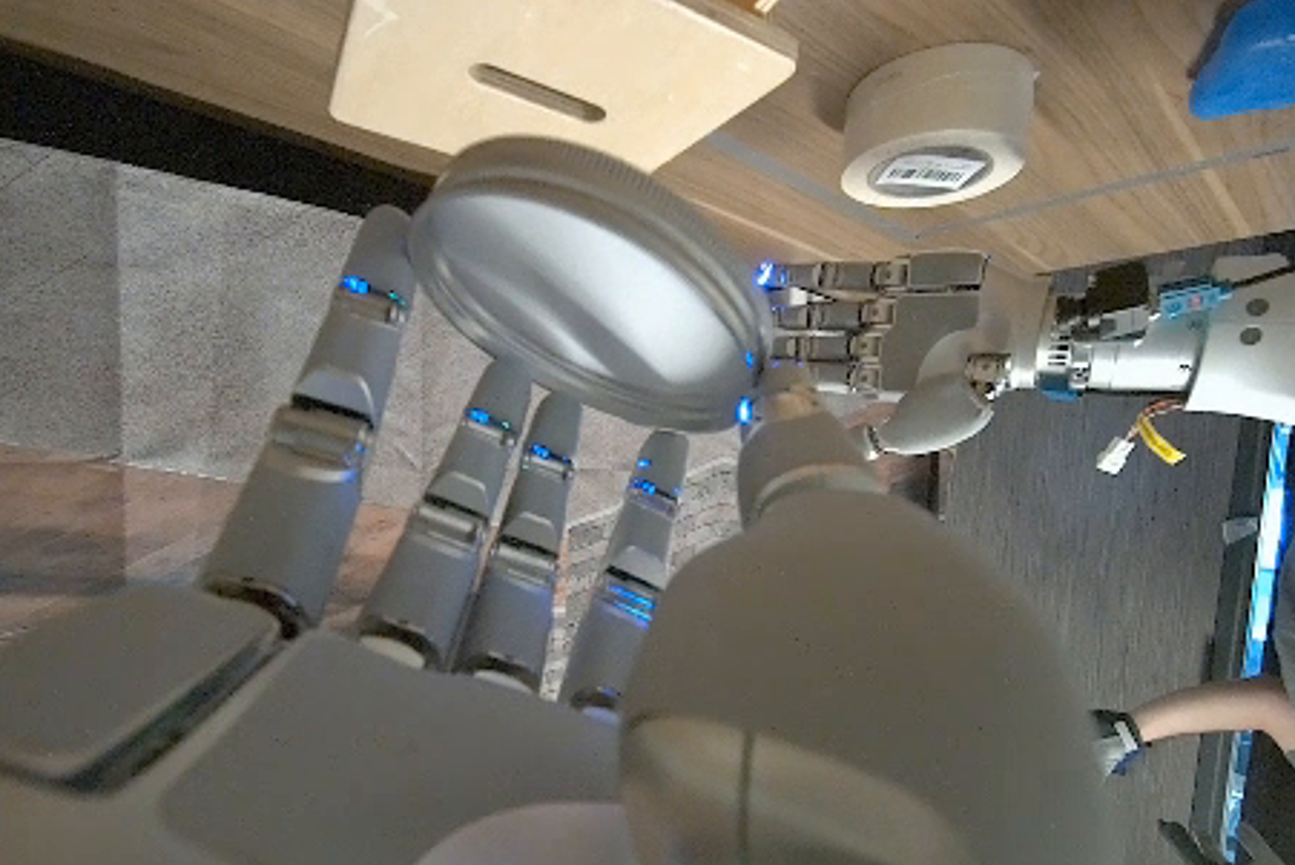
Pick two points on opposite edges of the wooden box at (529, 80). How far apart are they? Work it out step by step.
Real span ≈ 17.8 cm
Edge pixels: (334, 80), (785, 80)
Span in the image = 785 − 334 = 451 px
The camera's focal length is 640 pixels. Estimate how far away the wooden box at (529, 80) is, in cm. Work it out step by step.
Depth = focal length × real span ÷ span in the image = 640 × 17.8 ÷ 451 = 25.3 cm
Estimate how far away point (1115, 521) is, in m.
1.693
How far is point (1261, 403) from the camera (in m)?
0.363
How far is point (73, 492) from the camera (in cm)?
44.4
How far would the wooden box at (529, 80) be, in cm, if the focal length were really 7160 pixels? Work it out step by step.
Depth = focal length × real span ÷ span in the image = 7160 × 17.8 ÷ 451 = 282.6 cm
